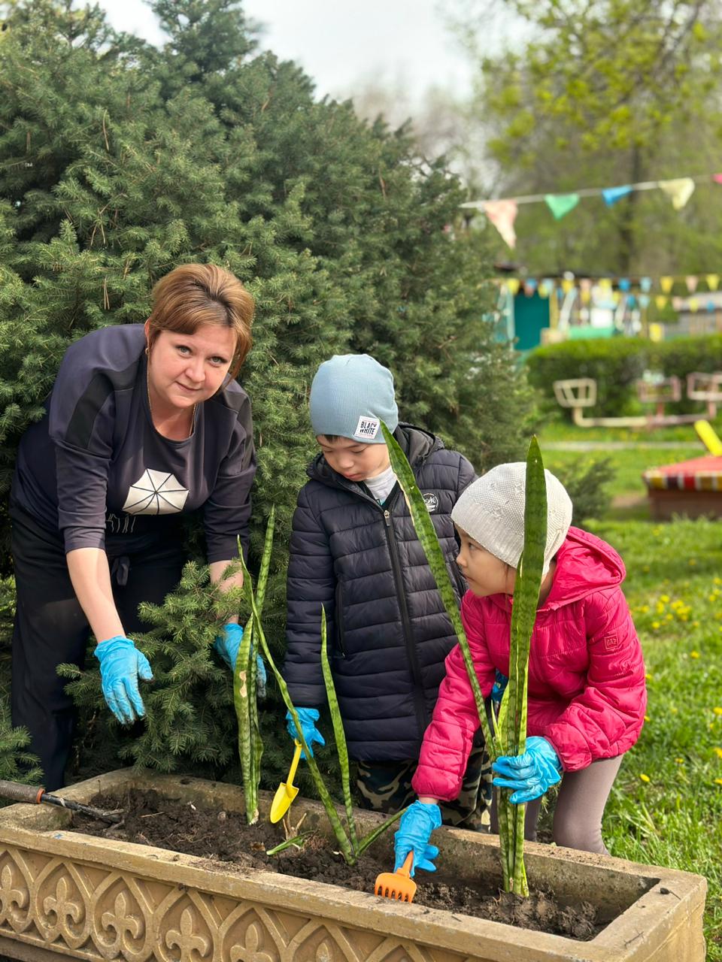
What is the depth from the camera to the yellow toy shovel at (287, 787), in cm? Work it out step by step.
Edge pixels: (301, 747), (270, 822)
Real size parallel to the image plane ≈ 20.7 cm
Size in the image = √((301 - 270)² + (822 - 747)²) = 81 px
Focal length ≈ 1040 px
Distance = focal length · real size / size in the image = 1040 · 20.7 / 81 = 265.8 cm
